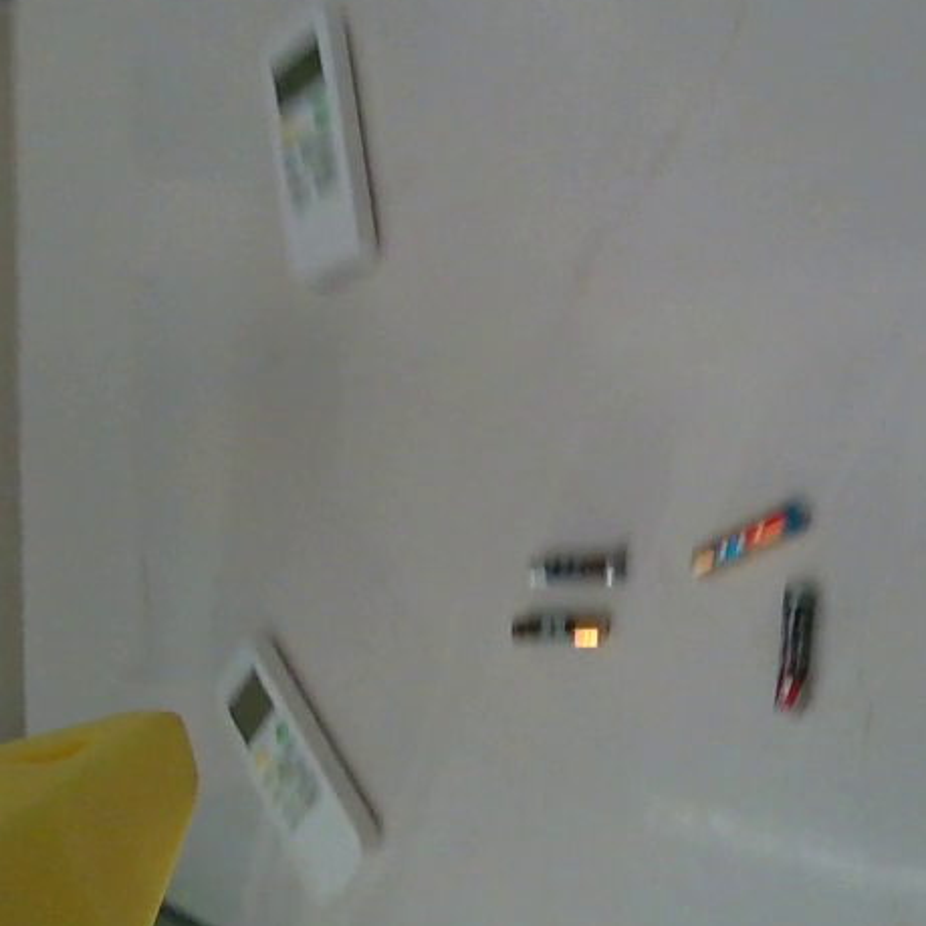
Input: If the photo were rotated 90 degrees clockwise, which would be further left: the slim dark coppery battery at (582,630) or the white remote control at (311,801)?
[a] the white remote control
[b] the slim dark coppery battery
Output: a
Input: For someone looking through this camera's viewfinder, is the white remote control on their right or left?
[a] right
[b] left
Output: b
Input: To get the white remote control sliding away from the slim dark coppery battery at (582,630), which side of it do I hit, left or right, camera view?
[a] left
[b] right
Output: b
